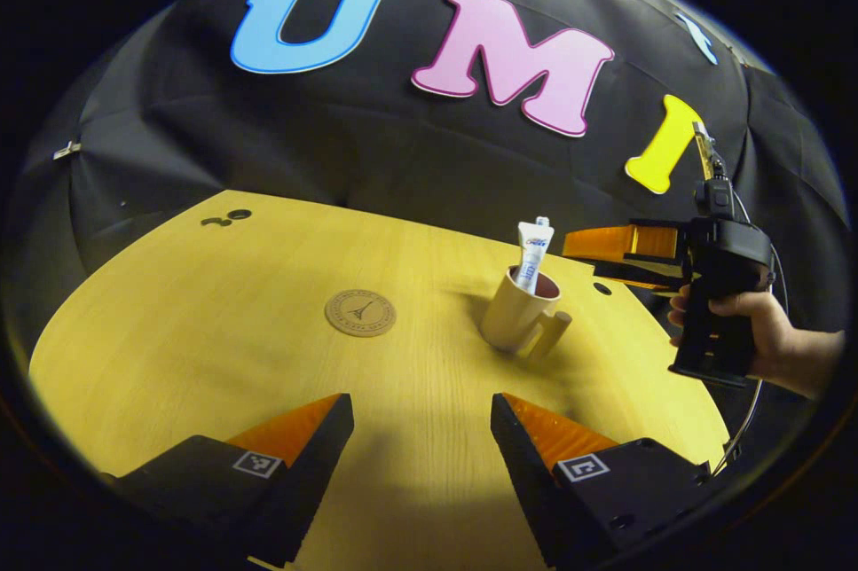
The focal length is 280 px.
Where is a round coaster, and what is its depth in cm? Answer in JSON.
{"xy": [358, 310], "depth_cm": 36.5}
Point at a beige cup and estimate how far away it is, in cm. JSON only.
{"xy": [520, 315], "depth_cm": 32.5}
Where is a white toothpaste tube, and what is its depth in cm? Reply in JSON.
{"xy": [536, 233], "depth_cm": 32.1}
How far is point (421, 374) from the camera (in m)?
0.301
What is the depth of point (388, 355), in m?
0.314
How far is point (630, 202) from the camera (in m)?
0.552
